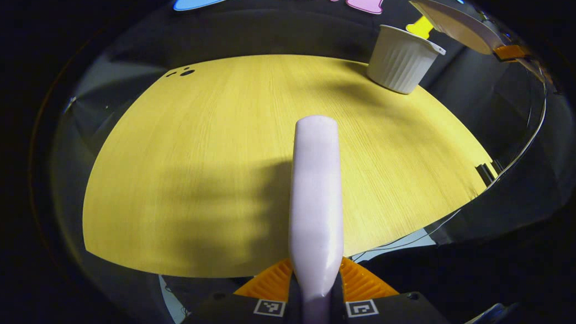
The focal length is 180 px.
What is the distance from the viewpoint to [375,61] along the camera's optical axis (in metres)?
0.39

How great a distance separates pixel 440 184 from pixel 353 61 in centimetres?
62.9

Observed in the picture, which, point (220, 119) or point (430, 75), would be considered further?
point (430, 75)

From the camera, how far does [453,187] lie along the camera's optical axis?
0.21 m

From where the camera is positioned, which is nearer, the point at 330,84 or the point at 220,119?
the point at 220,119

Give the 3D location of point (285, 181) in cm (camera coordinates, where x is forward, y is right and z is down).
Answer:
(21.1, -0.3, 2.7)

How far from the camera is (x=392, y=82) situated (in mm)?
394

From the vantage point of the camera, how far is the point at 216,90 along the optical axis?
0.35 m

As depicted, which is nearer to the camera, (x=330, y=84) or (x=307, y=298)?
(x=307, y=298)

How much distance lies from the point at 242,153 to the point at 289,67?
38.2 centimetres

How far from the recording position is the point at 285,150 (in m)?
0.24

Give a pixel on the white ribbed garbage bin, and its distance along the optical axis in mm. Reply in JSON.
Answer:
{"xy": [403, 58], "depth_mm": 315}

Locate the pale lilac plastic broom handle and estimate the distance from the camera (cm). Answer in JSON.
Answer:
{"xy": [316, 196], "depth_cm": 11.1}

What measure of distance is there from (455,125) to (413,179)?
1.319ft

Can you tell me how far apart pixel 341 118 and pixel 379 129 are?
74 mm

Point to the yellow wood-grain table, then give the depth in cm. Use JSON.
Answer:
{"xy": [182, 158], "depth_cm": 22.8}

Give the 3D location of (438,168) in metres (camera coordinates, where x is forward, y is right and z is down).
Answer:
(0.235, 0.274, 0.007)

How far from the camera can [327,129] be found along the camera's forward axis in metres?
0.14

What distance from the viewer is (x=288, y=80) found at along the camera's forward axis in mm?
388

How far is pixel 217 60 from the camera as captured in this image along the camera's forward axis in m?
0.52
